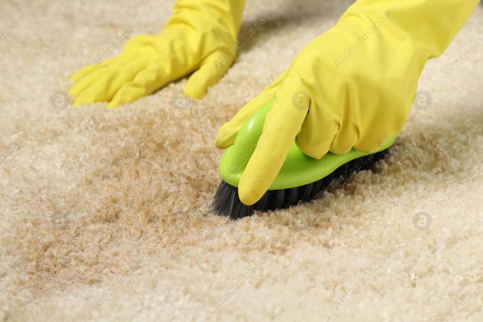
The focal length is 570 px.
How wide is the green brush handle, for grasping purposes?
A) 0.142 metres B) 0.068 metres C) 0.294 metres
B

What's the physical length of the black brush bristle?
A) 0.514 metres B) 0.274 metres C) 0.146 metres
C

